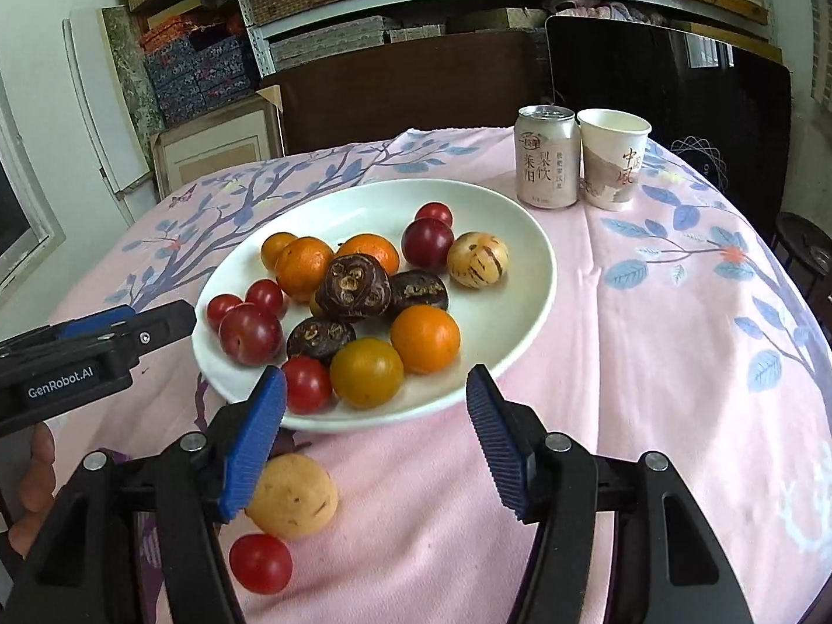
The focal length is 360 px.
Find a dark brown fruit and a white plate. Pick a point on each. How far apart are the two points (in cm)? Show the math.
Dark brown fruit: at (354, 287), depth ≈ 20.1 cm
White plate: at (376, 204), depth ≈ 33.7 cm
Offset across the image ≈ 7.7 cm
Depth offset = 33.7 − 20.1 = 13.6 cm
Straight-line distance = √(offset across the image² + depth offset²) = √(7.7² + 13.6²) = 15.6 cm
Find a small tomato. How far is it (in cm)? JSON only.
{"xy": [260, 563], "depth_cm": 11.2}
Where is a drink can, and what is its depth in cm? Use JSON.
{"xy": [546, 157], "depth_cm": 27.6}
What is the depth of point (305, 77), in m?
1.021
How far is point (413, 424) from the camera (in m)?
0.179
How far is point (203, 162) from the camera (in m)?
1.196
